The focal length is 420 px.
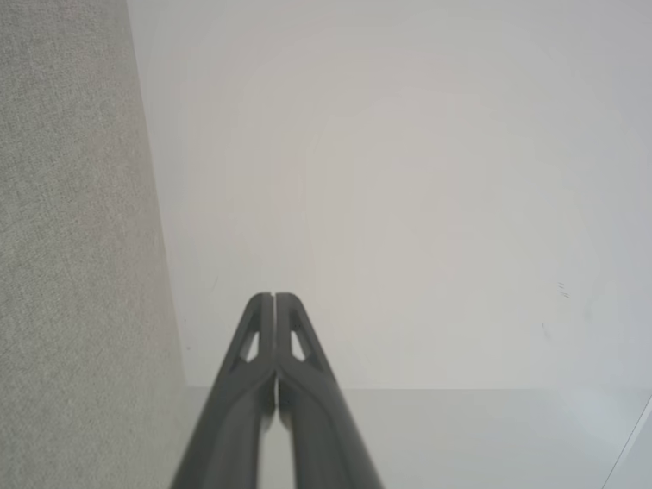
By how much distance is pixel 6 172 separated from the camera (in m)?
0.183

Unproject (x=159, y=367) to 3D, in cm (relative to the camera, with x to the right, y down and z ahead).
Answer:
(-16.6, 12.3, 40.9)

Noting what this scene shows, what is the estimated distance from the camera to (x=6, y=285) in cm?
18.1

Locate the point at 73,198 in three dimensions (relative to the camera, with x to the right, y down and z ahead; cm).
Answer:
(-15.3, -2.8, 24.2)

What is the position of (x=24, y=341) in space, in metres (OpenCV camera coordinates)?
(-0.148, 0.048, 0.193)

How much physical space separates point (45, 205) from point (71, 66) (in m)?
0.096

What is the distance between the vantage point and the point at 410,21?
49.5 cm

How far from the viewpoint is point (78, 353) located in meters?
0.246

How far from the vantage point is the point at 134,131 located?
0.358 metres

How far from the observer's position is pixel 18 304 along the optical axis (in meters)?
0.190

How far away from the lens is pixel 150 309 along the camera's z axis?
0.385 metres

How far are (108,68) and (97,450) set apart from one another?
277 millimetres

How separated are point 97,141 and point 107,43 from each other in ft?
0.285

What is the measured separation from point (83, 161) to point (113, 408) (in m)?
0.178

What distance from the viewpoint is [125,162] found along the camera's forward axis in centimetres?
33.0

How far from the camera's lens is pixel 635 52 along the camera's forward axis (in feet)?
1.570
